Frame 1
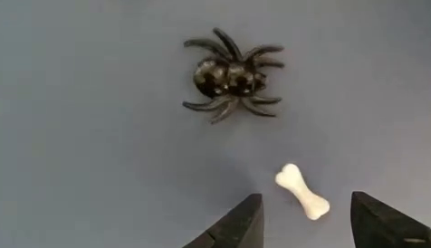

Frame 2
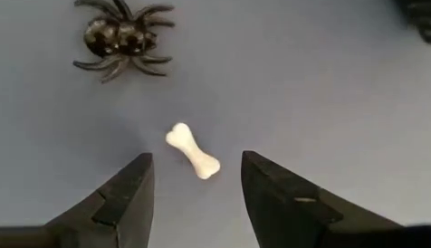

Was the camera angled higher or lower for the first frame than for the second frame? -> higher
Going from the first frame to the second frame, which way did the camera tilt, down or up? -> down
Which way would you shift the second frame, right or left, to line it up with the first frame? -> right
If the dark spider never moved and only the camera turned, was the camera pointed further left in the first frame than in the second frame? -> yes
